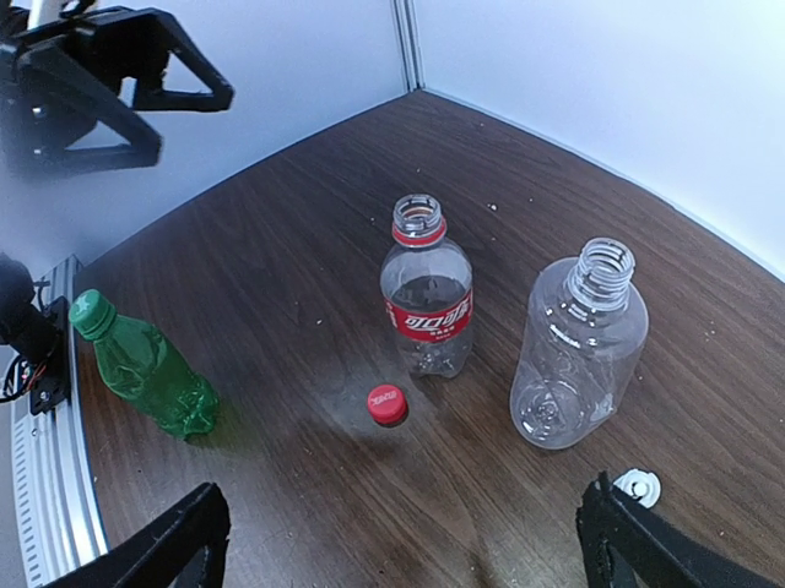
How far across, left or right, is the green translucent plastic bottle from the jaws?
Answer: 184 mm left
How far is it, along the gripper's heading, from the fingertips to the green cap at pixel (91, 315)?
Answer: 130 mm
how far is the hand from the small white cap at pixel (642, 484) at the finger tips
Answer: 225 mm
How far forward until the jaws are level with the green translucent plastic bottle?
Answer: 148 mm
how far sideways is the green cap at pixel (91, 315) from the tool tip
Answer: 200 mm left
